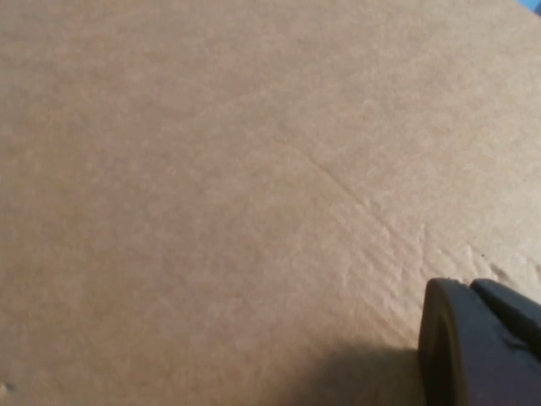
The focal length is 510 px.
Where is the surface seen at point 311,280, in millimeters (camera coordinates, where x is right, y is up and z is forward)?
(9, -16, 117)

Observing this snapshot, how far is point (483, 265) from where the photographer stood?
12.9 cm

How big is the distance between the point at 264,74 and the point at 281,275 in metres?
0.072

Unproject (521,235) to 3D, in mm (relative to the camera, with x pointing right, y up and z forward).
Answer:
(66, -7, 137)

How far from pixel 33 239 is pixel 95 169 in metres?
0.023

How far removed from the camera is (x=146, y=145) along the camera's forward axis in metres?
0.133

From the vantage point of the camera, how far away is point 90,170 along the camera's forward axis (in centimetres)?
12.5

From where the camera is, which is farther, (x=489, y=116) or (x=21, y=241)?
(x=489, y=116)

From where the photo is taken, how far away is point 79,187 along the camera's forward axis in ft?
0.399

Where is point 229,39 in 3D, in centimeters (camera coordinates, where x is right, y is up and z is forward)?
(-1.4, 5.5, 16.8)

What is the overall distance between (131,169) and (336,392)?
71 mm

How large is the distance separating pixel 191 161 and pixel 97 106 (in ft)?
0.101

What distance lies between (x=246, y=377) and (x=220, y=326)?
0.038ft

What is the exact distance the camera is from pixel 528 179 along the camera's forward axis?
0.152 metres

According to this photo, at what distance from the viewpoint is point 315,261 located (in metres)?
0.120

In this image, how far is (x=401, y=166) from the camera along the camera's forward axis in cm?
14.6

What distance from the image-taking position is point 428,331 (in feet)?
0.367

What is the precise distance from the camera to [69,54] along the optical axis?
0.493 feet

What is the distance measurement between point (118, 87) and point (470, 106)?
110mm

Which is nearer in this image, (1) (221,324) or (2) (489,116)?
(1) (221,324)
